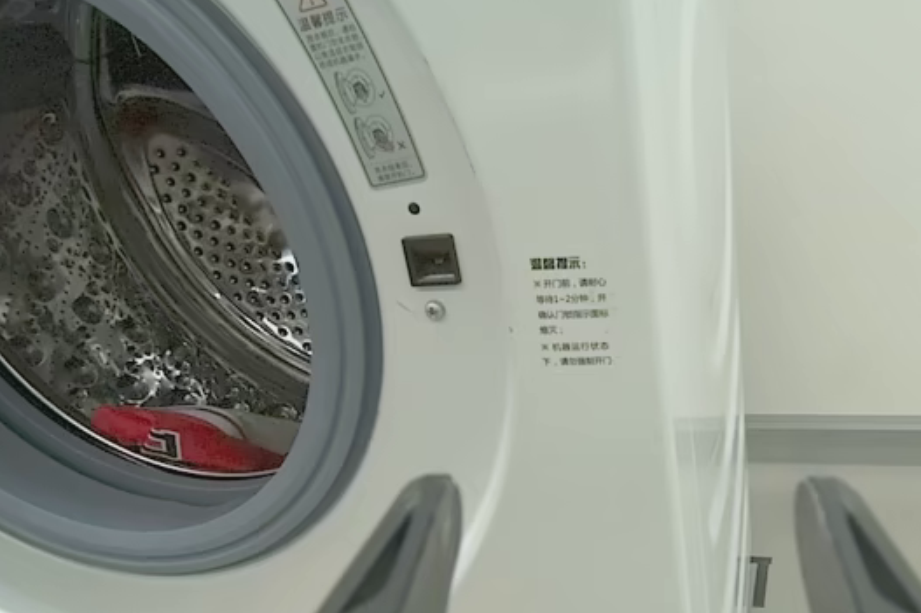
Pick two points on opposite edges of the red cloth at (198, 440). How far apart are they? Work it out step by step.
Actual span: about 9.2 cm
Edges: (101, 434), (259, 445)
Span in the image = sqrt((259 - 101)^2 + (445 - 434)^2) = 158 px
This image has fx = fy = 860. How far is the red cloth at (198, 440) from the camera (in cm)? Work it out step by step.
Depth = focal length * actual span / span in the image = 860 * 9.2 / 158 = 50.1 cm
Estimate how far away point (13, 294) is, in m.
0.554
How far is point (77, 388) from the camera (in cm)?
54.2
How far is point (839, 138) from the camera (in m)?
0.802
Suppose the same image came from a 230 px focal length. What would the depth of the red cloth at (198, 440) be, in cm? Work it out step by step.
Depth = focal length * actual span / span in the image = 230 * 9.2 / 158 = 13.4 cm
